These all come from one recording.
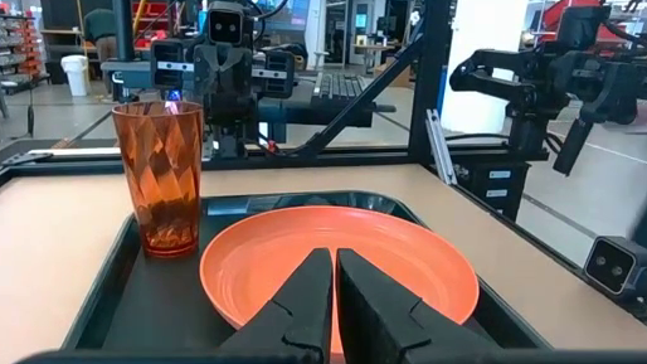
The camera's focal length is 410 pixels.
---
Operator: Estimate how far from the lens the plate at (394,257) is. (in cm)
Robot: 42.8 centimetres.
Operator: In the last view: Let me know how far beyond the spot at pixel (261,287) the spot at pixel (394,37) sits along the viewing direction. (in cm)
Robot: 392.6 centimetres.
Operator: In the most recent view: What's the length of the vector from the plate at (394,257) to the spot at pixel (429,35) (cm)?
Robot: 45.3 centimetres.
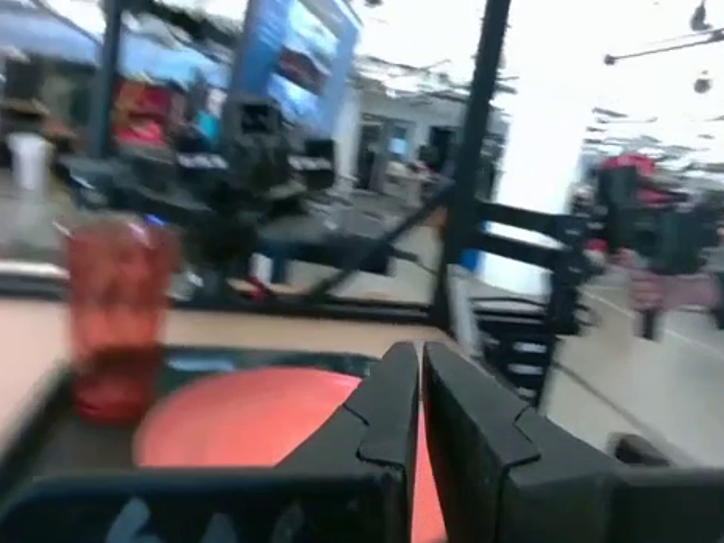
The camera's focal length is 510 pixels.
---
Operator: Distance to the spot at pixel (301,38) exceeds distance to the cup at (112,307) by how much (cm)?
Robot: 68.5 centimetres.
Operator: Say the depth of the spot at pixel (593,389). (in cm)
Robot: 253.5 centimetres.
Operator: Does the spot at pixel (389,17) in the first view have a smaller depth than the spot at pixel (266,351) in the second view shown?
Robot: Nope.
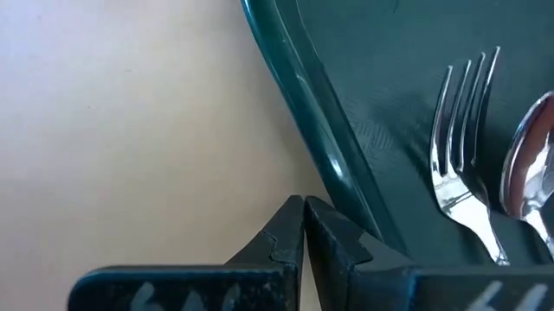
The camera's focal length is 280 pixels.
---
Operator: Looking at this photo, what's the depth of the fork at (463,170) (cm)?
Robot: 13.4 centimetres.
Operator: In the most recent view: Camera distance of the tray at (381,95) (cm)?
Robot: 12.8 centimetres.
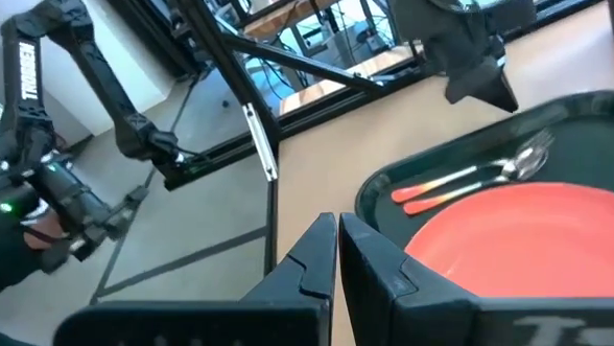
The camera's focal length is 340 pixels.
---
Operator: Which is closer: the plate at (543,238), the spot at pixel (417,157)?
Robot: The plate at (543,238).
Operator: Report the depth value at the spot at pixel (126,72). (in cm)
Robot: 373.4 centimetres.
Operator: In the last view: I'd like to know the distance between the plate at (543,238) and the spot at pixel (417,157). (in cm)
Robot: 19.0 centimetres.
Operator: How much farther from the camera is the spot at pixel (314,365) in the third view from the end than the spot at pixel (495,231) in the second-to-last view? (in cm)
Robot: 43.1 centimetres.
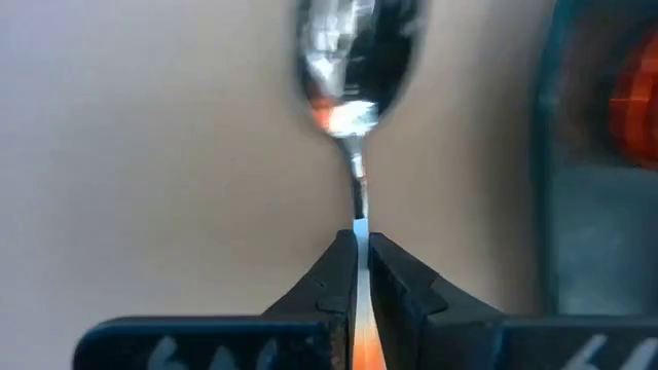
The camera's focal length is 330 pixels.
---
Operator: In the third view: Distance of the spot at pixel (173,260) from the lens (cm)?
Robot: 11.7 centimetres.
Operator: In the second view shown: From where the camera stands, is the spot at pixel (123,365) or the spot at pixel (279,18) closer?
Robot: The spot at pixel (123,365).
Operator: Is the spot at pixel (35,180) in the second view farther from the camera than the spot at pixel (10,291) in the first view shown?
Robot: Yep.
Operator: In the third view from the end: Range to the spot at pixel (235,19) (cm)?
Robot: 11.6 centimetres.
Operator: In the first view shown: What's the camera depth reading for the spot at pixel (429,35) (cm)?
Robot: 72.0 centimetres.
